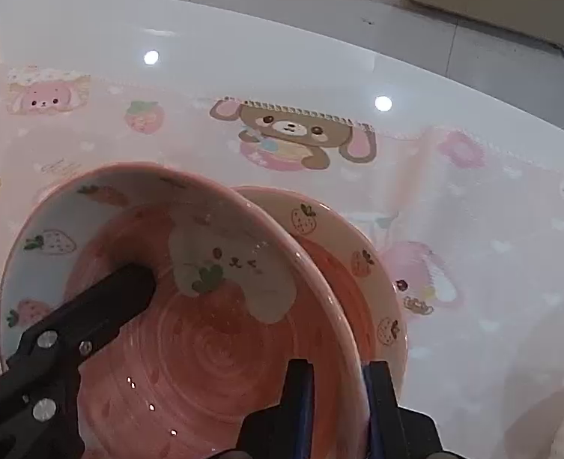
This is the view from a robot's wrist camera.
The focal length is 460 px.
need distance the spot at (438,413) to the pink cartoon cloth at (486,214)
10.6cm
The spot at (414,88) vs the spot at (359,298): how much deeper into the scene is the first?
8.7cm
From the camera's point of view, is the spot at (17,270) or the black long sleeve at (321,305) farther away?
Not in this picture
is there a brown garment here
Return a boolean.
False
